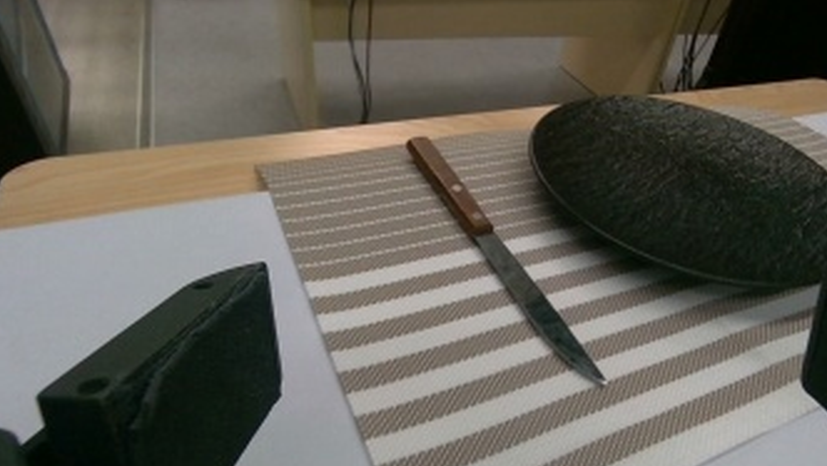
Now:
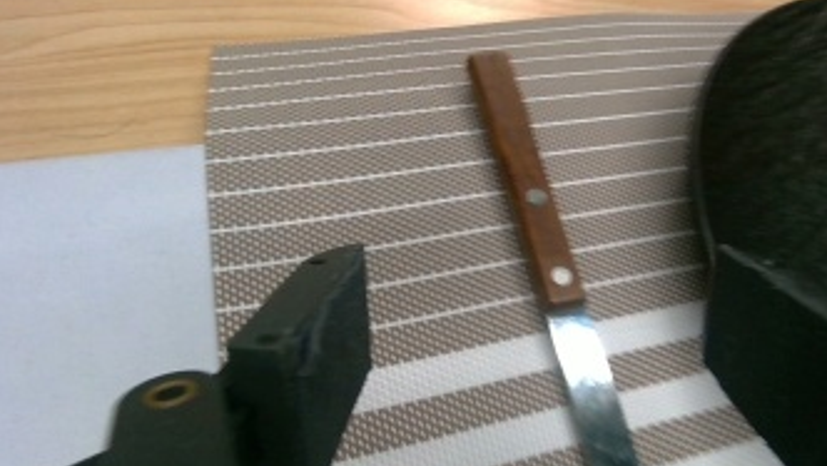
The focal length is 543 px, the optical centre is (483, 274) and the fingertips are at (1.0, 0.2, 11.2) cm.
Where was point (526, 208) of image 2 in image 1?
[452, 194]
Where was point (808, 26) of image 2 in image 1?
[584, 110]
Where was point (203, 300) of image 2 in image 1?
[283, 247]
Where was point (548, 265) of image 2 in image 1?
[469, 213]
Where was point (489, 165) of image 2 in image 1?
[430, 186]
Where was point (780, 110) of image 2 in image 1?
[579, 146]
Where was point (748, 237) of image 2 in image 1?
[572, 192]
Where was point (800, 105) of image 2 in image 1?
[589, 143]
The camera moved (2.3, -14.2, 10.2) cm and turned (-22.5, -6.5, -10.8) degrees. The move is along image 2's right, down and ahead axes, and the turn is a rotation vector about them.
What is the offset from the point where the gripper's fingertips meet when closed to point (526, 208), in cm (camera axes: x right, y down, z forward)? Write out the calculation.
In image 1: (452, 194)
Lens distortion: small
Corrected for the turn = (452, 194) rotated by (22.5, 6.5, 10.8) degrees = (555, -49)
Shift in y = -49 - 208 = -257 px
Pixels from centre = -49 - 274 = -323 px
Depth = (focal length * move down - pixels from centre * move ahead) / shift = (543 * (-14.2) - (-323) * 10.2) / (-257) = (-7710.6 - (-3294.6)) / (-257) = -4416 / (-257) = 17.2 cm
Right of the camera = (x - centre x) * depth / focal length = (526 - 483) * 17.2 / 543 = 1.4 cm
Down from the camera = (y - centre y) * depth / focal length = (208 - 274) * 17.2 / 543 = -2.1 cm
Offset = (right, down, depth) - fingertips = (1.4, -2.1, 17.2) - (1.0, 0.2, 11.2) = (0.4, -2.3, 6.0) cm
Would the fingertips close on that exact spot? no
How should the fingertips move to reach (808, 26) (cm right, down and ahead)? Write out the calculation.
In image 1: (584, 110)
Lens distortion: small
Corrected for the turn = (584, 110) rotated by (22.5, 6.5, 10.8) degrees = (743, -144)
Shift in y = -144 - 26 = -170 px
Pixels from centre = -144 - 274 = -418 px
Depth = (focal length * move down - pixels from centre * move ahead) / shift = (543 * (-14.2) - (-418) * 10.2) / (-170) = (-7710.6 - (-4263.6)) / (-170) = -3447 / (-170) = 20.3 cm
Right of the camera ≈ 12.3 cm
Down from the camera ≈ -9.4 cm
Offset = (right, down, depth) - fingertips = (12.3, -9.4, 20.3) - (1.0, 0.2, 11.2) = (11.3, -9.6, 9.1) cm
Would the fingertips close on that exact spot? no
